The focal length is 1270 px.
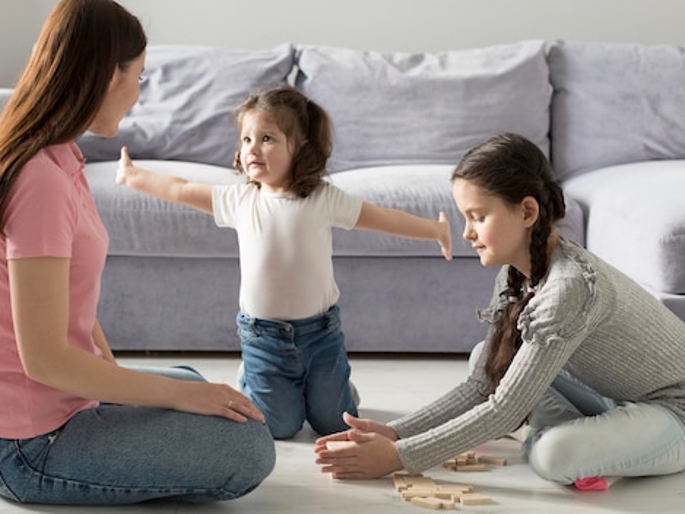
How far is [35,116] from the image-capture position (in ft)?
6.13

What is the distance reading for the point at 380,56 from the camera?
3.81m

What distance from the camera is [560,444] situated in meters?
2.13

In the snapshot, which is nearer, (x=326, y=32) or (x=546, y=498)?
(x=546, y=498)

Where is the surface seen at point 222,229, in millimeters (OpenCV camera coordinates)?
(-294, -66, 3108)

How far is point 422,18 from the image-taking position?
4195 millimetres

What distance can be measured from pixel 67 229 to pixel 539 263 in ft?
2.66

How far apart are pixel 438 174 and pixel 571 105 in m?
0.66

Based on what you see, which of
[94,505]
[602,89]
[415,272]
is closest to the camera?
[94,505]

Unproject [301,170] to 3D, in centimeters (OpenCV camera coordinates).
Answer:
(-8, -17, 245)

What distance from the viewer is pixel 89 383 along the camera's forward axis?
6.05ft

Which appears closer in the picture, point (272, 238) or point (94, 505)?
point (94, 505)

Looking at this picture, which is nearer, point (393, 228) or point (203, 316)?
point (393, 228)

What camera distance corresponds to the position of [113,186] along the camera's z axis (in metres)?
3.14

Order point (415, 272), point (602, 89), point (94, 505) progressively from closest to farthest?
point (94, 505), point (415, 272), point (602, 89)

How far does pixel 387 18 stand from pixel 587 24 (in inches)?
26.0

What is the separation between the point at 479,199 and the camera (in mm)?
2124

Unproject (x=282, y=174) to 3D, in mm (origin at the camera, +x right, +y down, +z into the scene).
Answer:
(-116, -160, 2456)

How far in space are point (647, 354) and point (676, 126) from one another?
1.64m

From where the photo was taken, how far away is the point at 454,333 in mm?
3197

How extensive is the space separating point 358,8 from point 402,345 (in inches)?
56.8

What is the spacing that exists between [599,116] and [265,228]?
1596 mm

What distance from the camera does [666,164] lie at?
350 cm
